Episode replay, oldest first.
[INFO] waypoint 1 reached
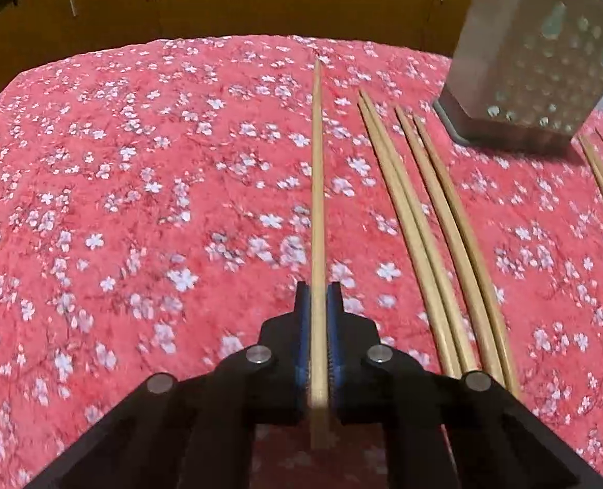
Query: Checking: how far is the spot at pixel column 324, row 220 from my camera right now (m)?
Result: 0.154 metres
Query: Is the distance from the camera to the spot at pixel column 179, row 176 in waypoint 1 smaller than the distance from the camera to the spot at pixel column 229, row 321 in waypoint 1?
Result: no
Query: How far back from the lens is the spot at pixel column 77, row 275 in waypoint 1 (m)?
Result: 0.128 metres
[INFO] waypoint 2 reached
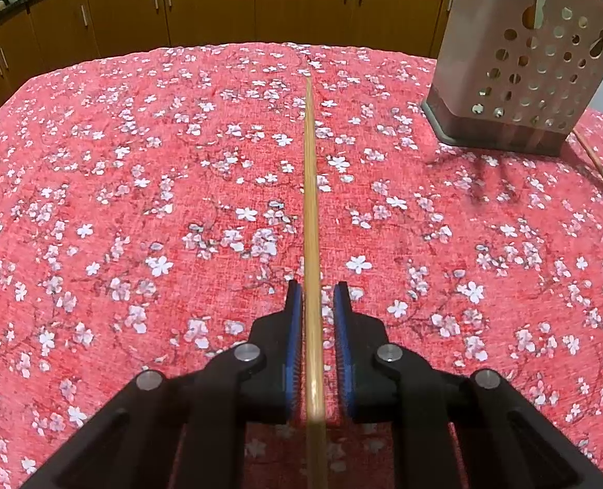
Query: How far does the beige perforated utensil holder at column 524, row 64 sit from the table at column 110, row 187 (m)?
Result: 0.265 metres
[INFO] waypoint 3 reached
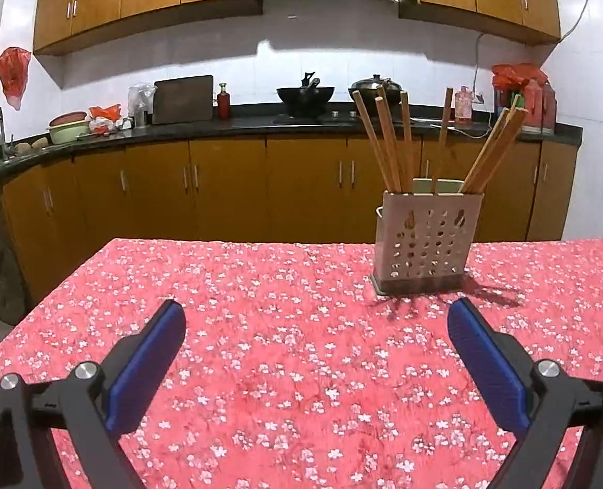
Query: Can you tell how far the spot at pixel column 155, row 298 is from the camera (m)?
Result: 0.403 metres
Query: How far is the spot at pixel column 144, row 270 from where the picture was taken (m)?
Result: 0.468 metres
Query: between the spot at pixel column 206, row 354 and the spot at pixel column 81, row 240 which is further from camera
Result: the spot at pixel column 81, row 240
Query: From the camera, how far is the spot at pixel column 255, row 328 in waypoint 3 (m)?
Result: 0.359 metres
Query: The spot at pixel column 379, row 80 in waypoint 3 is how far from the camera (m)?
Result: 1.487 metres
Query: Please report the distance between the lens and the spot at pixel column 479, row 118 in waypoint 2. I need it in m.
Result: 0.178 metres
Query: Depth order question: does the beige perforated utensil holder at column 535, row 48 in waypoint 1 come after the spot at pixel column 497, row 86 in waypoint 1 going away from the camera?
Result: no
